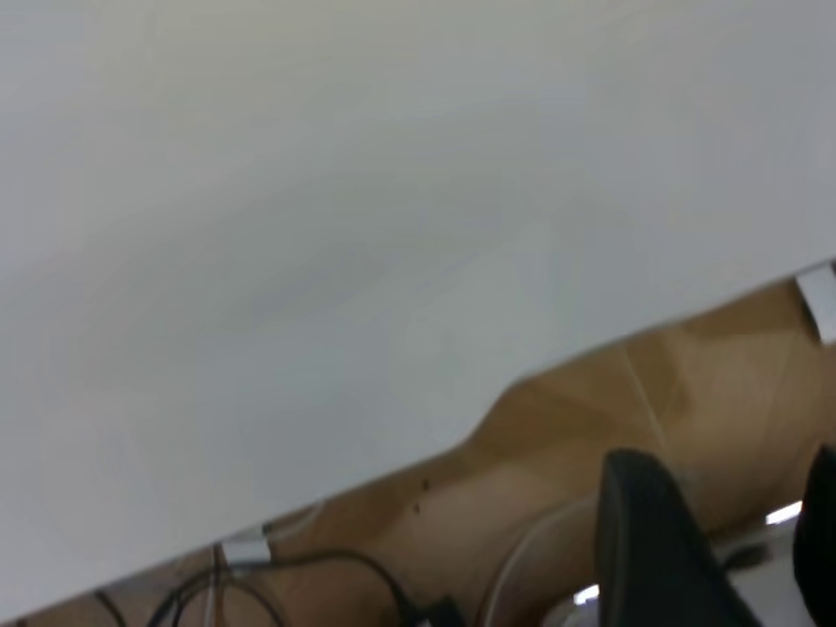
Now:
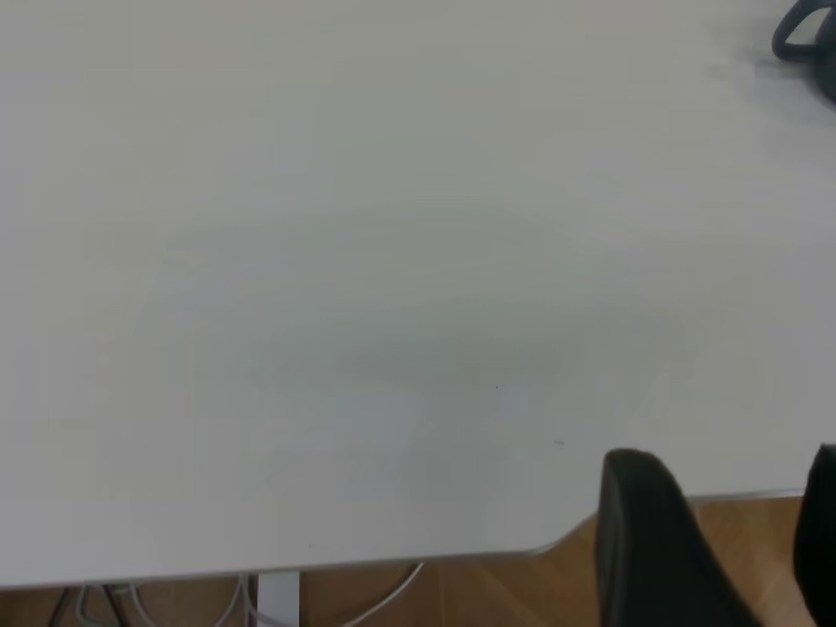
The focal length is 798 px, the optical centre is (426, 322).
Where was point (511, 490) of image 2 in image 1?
[413, 397]
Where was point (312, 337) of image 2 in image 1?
[162, 295]
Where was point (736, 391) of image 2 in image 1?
[609, 232]
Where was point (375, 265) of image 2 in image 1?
[207, 196]
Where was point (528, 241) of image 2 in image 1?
[365, 125]
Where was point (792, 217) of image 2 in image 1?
[629, 27]
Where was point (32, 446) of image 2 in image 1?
out of view
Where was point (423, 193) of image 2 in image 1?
[237, 98]
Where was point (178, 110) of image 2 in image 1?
out of view
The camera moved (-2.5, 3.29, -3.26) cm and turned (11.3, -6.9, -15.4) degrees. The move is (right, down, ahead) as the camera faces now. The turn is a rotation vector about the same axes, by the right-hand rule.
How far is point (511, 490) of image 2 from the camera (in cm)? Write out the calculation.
Same point in image 1: (413, 397)
Lens distortion: small
Corrected for the turn = (413, 397) rotated by (-11.3, 6.9, 15.4) degrees = (468, 566)
Shift in y = 566 - 490 = 76 px
Pixels from centre = 566 - 322 = 244 px
Depth = (focal length * move down - pixels from centre * move ahead) / shift = (798 * 3.29 - 244 * (-3.26)) / 76 = (2625.42 - (-795.44)) / 76 = 3420.86 / 76 = 45.0 cm
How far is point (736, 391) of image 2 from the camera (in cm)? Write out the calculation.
Same point in image 1: (609, 232)
Lens distortion: small
Corrected for the turn = (609, 232) rotated by (-11.3, 6.9, 15.4) degrees = (710, 455)
Shift in y = 455 - 391 = 64 px
Pixels from centre = 455 - 322 = 133 px
Depth = (focal length * move down - pixels from centre * move ahead) / shift = (798 * 3.29 - 133 * (-3.26)) / 64 = (2625.42 - (-433.58)) / 64 = 3059 / 64 = 47.8 cm
